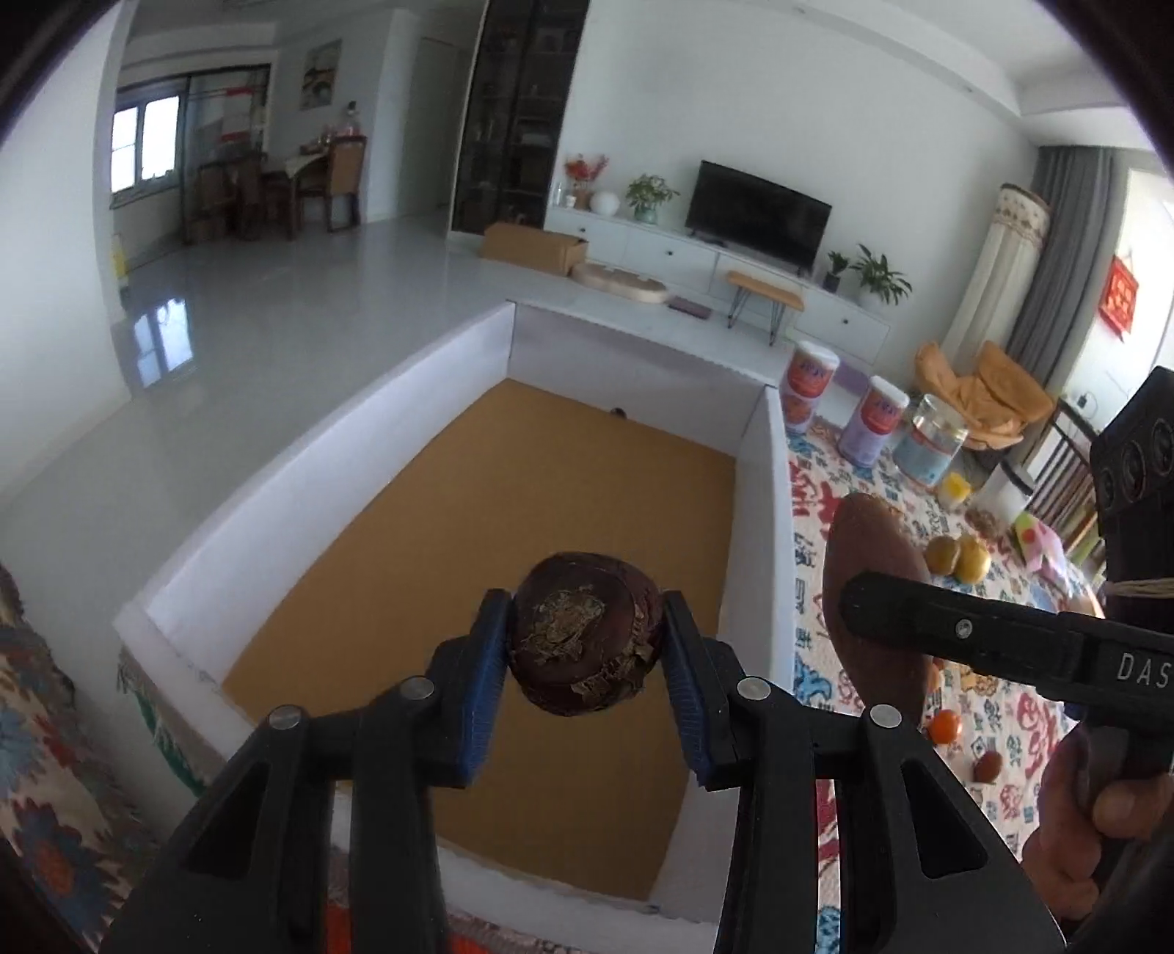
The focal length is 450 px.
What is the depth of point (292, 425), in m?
1.208
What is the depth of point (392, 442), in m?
0.341
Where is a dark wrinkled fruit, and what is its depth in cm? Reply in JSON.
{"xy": [585, 641], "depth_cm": 9.4}
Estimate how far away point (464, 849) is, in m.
0.173
